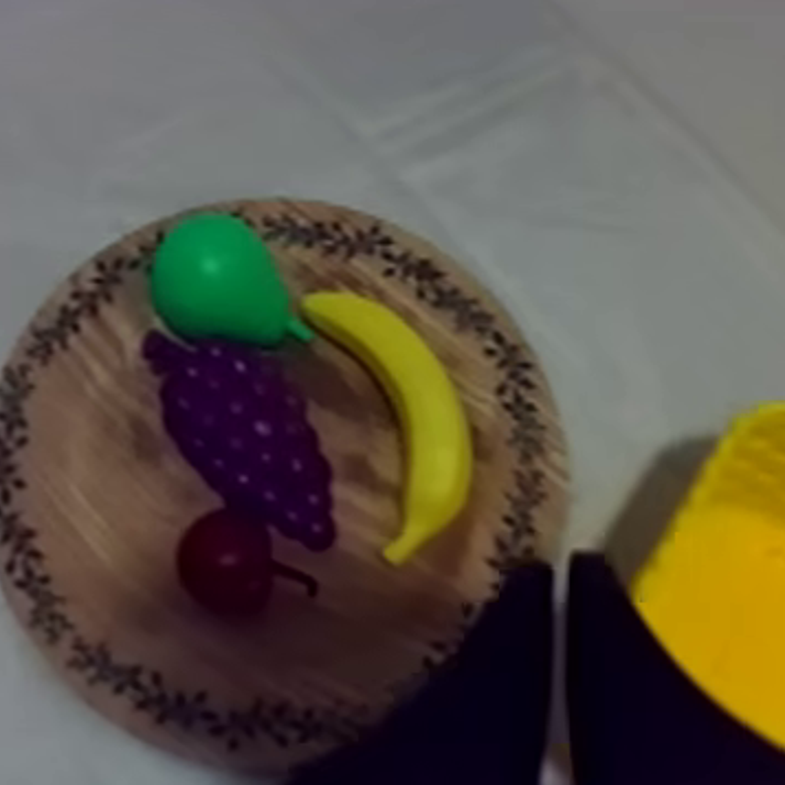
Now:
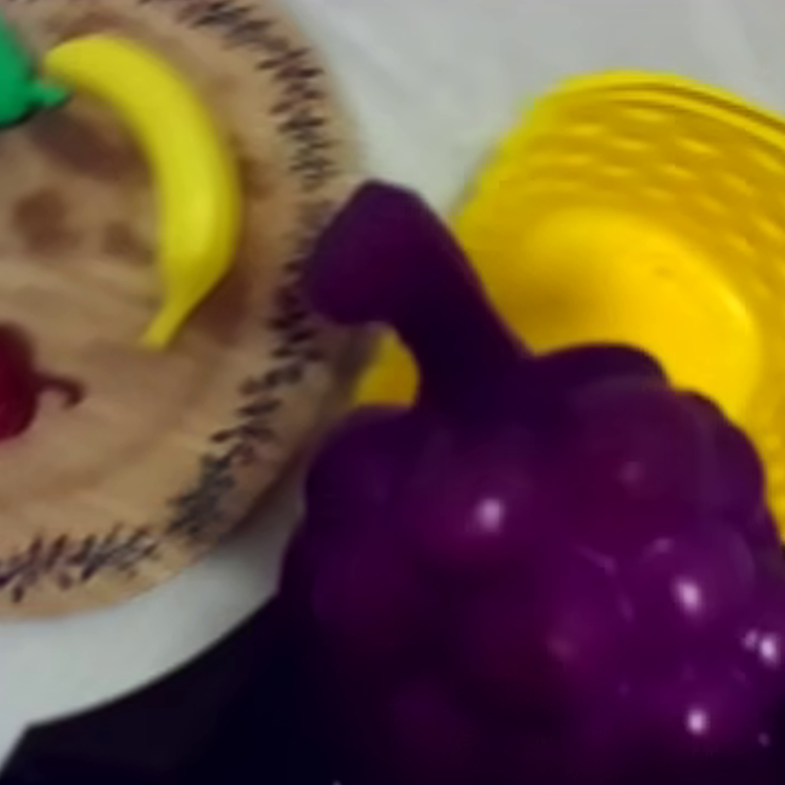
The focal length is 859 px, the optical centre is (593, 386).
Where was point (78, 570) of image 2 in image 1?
[295, 734]
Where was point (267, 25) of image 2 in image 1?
[490, 318]
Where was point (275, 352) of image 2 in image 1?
[492, 585]
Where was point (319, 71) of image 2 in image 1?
[531, 365]
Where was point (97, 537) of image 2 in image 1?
[318, 709]
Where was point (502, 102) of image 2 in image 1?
[670, 413]
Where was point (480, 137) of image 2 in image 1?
[653, 439]
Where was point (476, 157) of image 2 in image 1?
[649, 454]
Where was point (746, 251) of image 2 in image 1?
out of view
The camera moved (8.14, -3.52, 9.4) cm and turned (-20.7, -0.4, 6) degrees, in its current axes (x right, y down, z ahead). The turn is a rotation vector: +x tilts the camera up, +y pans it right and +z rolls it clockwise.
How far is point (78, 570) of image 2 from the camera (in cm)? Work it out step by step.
In image 1: (295, 734)
Lens distortion: too large to triangulate
Depth ≈ 29.0 cm
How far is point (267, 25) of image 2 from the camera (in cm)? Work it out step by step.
In image 1: (490, 318)
Lens distortion: too large to triangulate
Depth ≈ 33.7 cm
